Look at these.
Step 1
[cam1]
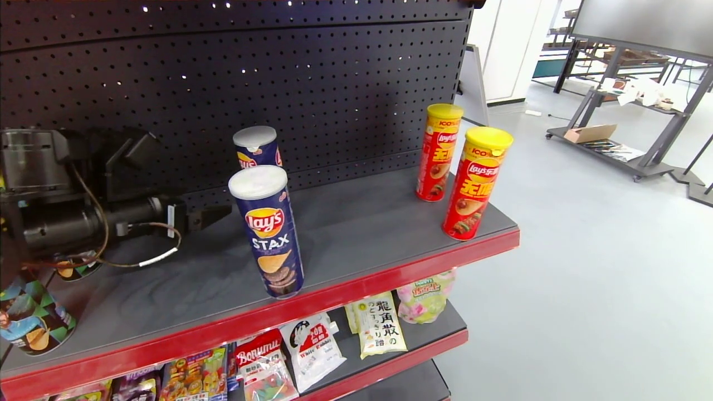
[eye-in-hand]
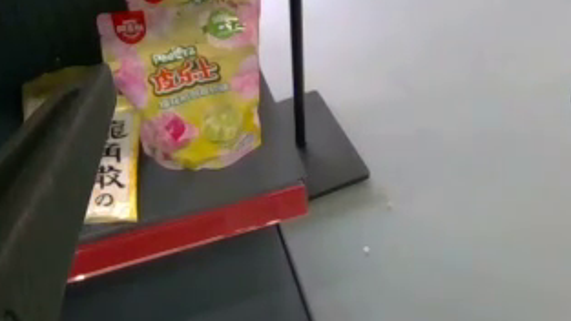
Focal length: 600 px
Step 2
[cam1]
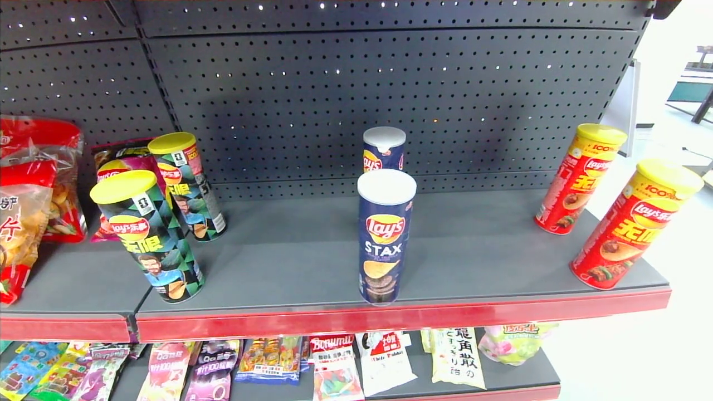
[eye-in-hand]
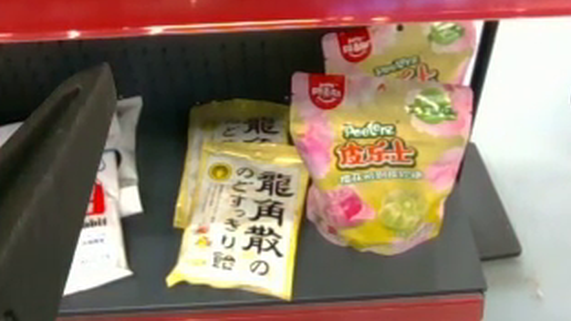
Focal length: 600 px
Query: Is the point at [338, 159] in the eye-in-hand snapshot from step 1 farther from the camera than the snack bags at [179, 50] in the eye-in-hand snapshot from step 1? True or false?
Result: true
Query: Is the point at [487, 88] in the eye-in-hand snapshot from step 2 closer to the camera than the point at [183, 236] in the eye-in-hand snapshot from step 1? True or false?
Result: false
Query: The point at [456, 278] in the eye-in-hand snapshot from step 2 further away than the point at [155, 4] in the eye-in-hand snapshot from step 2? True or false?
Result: true
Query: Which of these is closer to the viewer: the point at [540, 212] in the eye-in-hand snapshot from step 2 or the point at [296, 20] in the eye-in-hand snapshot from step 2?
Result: point at [296, 20] in the eye-in-hand snapshot from step 2
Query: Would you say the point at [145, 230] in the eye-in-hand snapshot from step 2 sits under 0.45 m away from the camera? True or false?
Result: false
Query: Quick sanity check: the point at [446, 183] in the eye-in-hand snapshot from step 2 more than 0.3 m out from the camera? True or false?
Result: true
